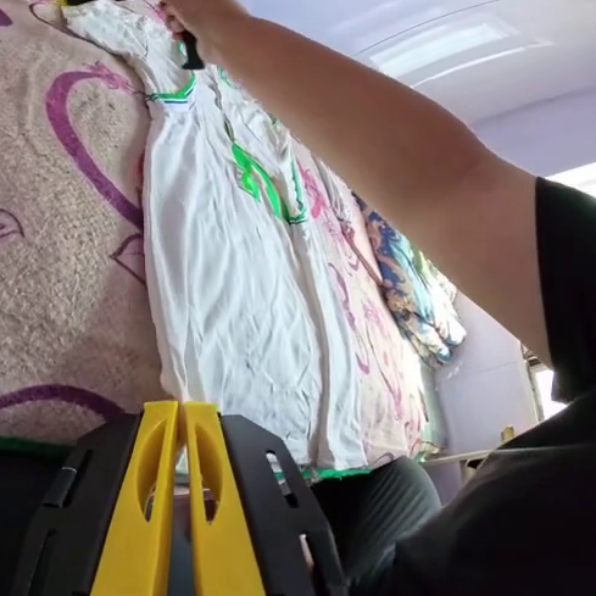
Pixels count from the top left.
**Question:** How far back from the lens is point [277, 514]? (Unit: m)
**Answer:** 0.070 metres.

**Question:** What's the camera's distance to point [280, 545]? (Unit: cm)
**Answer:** 6.2 centimetres.

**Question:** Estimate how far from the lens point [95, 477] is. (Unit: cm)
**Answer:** 6.7 centimetres.

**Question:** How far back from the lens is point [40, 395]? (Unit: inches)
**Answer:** 5.0 inches.

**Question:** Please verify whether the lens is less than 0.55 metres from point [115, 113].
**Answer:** Yes.

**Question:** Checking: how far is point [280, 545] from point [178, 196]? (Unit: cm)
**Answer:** 27.6 centimetres.

